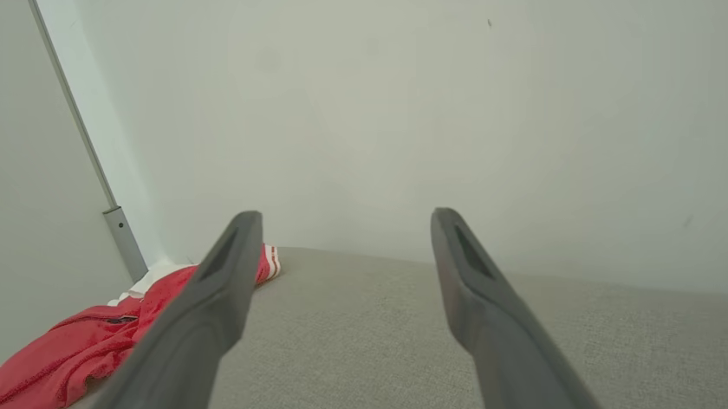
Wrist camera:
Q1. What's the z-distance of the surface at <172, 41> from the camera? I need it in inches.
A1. 32.8

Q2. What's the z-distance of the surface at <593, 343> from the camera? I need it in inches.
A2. 11.5

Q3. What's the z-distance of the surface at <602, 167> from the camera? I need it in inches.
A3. 18.7

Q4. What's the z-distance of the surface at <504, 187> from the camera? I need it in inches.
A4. 21.5

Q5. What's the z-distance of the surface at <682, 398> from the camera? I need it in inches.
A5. 9.2

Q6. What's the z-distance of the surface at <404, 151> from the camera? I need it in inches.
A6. 24.2

